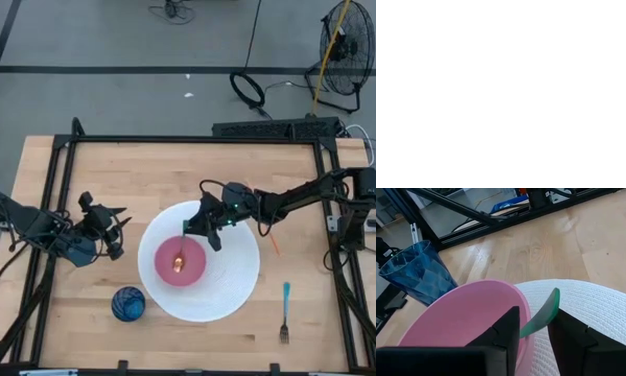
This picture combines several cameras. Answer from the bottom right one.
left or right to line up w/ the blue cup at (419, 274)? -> left
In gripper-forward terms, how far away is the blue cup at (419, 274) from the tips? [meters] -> approximately 0.151 meters
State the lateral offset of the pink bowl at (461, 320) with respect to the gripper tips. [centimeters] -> 8.3 centimeters to the left
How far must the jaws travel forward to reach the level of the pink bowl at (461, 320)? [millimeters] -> approximately 94 millimeters
